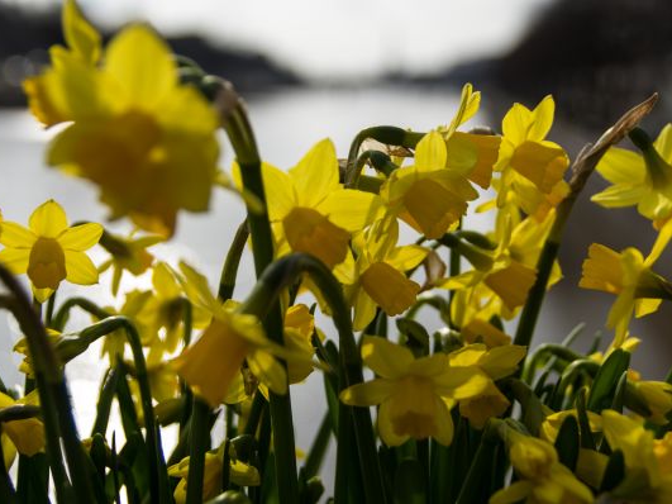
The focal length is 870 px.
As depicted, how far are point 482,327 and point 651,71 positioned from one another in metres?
14.4

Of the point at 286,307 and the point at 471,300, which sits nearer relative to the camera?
the point at 286,307

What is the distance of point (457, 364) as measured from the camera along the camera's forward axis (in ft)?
1.63

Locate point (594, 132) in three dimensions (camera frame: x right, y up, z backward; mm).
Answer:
(4514, 2091, -15185)

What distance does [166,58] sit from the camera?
1.09 ft

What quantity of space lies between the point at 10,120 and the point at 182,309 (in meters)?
22.7

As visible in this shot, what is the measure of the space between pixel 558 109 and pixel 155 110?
24.2 m

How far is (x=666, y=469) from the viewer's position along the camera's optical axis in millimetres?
434

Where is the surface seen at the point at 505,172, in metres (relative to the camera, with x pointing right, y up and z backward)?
(0.13, 0.06, -0.64)

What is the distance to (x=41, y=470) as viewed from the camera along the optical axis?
24.6 inches

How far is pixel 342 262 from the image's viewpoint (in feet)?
1.63

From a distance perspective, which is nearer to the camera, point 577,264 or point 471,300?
point 471,300

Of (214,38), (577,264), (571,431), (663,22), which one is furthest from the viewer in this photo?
(214,38)

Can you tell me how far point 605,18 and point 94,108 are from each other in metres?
17.9

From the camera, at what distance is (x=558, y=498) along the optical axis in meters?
0.45

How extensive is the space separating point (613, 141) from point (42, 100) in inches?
15.3

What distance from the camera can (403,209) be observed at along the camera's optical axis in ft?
1.73

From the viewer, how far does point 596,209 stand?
7697mm

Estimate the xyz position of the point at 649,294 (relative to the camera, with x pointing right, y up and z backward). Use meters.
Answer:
(0.22, -0.03, -0.60)

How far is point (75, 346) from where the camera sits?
21.3 inches

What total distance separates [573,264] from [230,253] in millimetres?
4618

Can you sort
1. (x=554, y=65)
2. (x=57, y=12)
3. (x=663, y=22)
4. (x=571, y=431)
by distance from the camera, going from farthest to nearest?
(x=57, y=12)
(x=554, y=65)
(x=663, y=22)
(x=571, y=431)

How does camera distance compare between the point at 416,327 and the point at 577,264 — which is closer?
the point at 416,327
